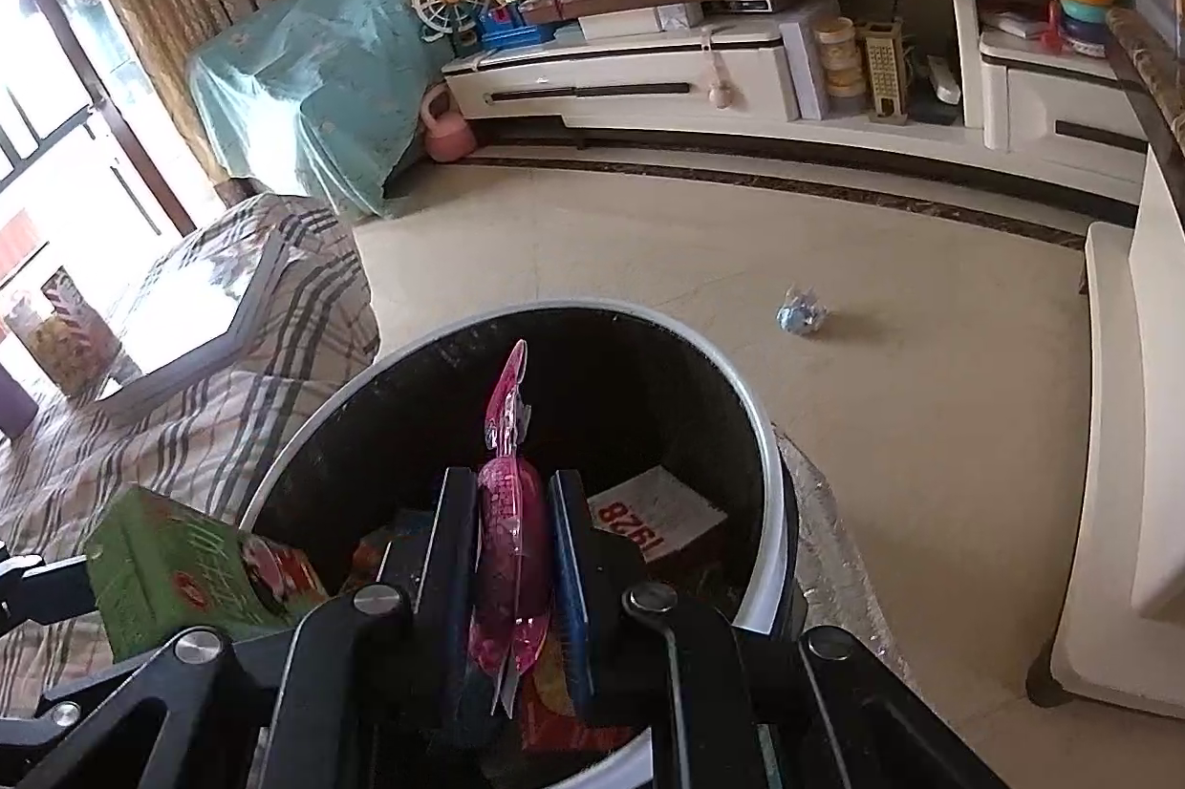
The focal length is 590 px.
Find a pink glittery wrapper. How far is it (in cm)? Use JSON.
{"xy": [511, 603], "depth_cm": 9.5}
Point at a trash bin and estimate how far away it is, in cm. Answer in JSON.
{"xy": [628, 392], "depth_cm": 24.0}
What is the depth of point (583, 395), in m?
0.253
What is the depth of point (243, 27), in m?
2.015
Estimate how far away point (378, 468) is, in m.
0.257
